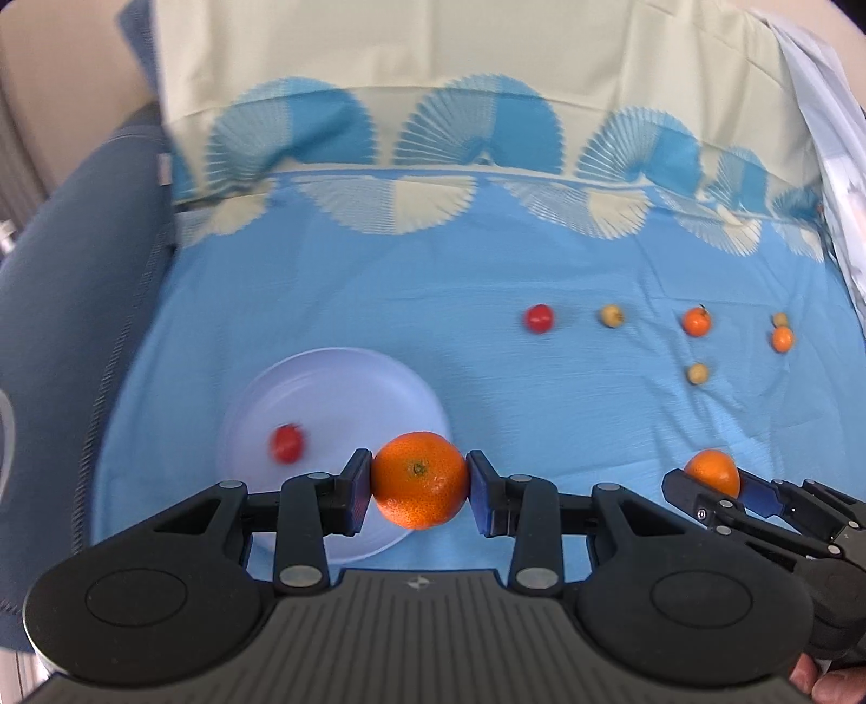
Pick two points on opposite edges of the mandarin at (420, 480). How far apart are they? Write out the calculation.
True span ~ 3.4 cm
Opposite edges: (420, 432), (420, 529)
Span in pixels = 529 - 432 = 97 px
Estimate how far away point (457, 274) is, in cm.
46.2
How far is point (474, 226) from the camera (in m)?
0.511
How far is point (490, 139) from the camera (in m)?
0.537
